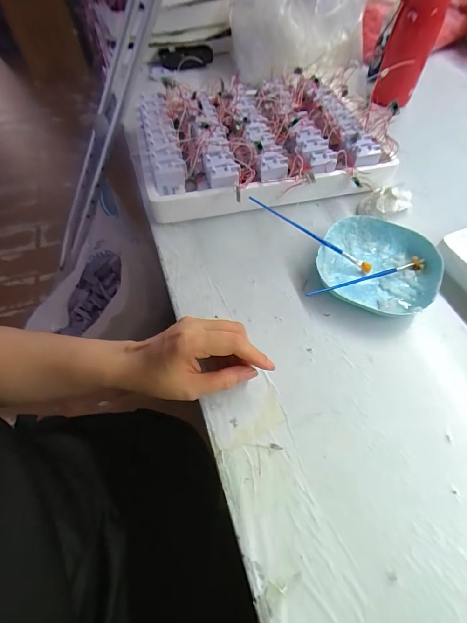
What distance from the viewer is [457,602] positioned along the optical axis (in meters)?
0.226

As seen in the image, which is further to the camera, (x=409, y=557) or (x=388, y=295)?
(x=388, y=295)

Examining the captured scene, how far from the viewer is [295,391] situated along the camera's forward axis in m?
0.307

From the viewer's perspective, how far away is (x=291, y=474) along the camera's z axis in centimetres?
26.8

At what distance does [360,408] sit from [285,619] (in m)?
0.167

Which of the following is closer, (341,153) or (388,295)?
(388,295)

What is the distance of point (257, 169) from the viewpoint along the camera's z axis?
0.411m

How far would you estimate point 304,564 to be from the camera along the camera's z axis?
237mm

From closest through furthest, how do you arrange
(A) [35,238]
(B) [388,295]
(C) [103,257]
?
(B) [388,295] → (C) [103,257] → (A) [35,238]

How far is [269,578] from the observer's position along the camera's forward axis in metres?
0.232

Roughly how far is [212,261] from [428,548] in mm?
335

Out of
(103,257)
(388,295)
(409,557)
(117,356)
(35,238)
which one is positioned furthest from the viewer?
(35,238)

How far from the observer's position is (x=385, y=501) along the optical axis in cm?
25.8

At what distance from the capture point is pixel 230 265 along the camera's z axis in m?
0.393

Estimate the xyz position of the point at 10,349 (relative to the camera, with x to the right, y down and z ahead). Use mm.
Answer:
(-235, 40, 336)

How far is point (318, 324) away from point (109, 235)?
68.4 centimetres

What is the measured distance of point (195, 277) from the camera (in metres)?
0.382

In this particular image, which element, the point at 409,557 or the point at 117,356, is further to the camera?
the point at 117,356

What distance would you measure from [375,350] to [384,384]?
0.118ft

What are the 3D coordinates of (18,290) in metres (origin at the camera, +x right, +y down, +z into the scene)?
(-0.868, -0.084, 1.286)

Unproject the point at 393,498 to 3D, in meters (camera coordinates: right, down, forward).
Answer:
(0.130, 0.152, 0.259)

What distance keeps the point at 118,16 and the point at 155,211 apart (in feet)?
1.644

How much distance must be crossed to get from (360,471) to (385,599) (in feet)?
0.268
